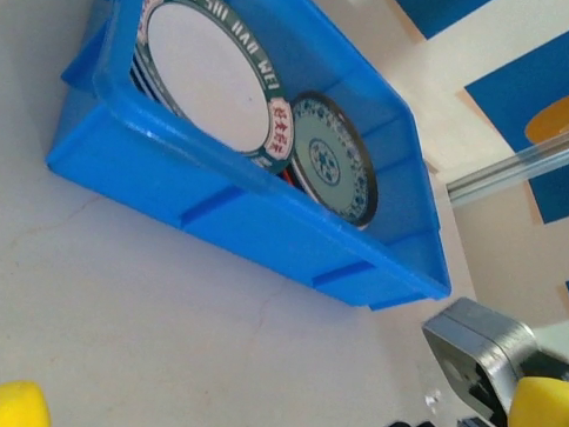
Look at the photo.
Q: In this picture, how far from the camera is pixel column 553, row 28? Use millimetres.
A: about 638 mm
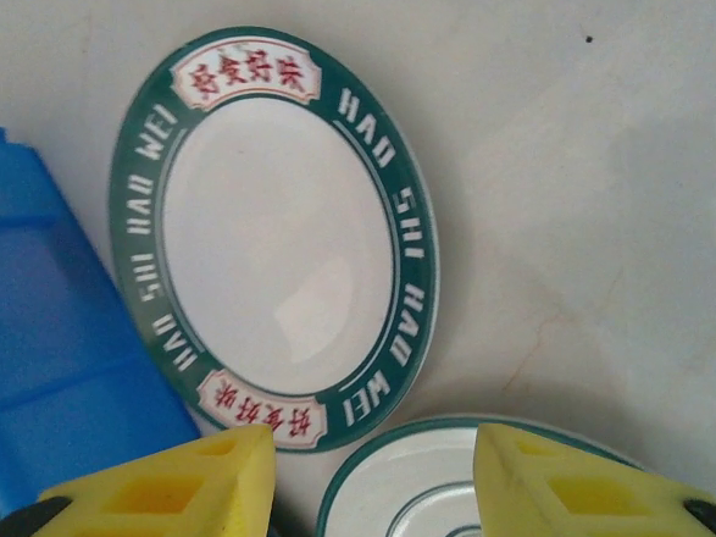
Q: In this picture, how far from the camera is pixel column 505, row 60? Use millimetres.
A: about 156 mm
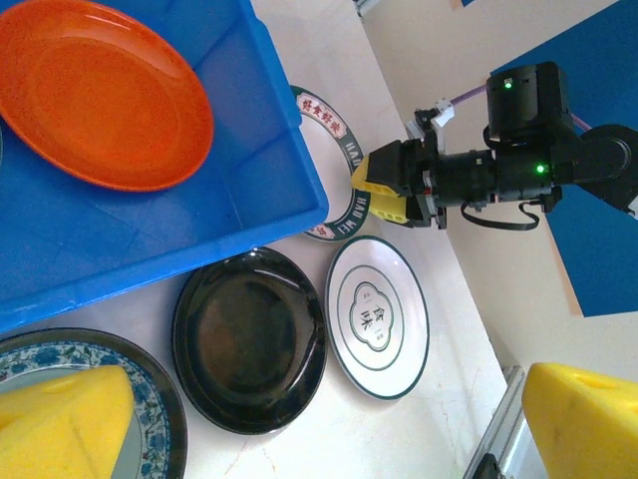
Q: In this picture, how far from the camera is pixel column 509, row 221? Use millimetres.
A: about 648 mm
